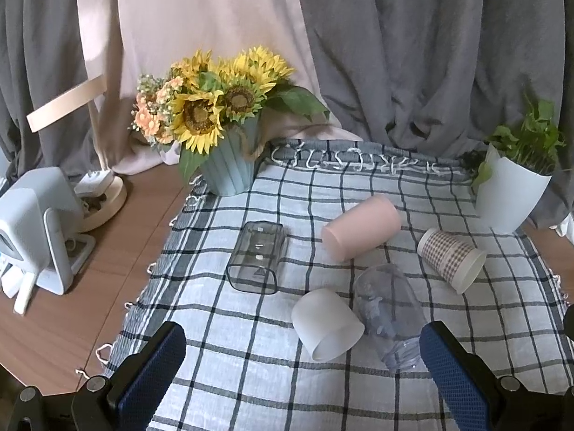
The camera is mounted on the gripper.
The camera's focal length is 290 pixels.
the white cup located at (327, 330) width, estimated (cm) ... 6.5
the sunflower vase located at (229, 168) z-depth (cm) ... 49.9
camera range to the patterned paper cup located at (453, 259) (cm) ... 36.1
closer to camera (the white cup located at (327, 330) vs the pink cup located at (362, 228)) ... white cup
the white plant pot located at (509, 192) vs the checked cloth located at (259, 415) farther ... white plant pot
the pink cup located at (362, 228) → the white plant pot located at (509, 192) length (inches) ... 11.6
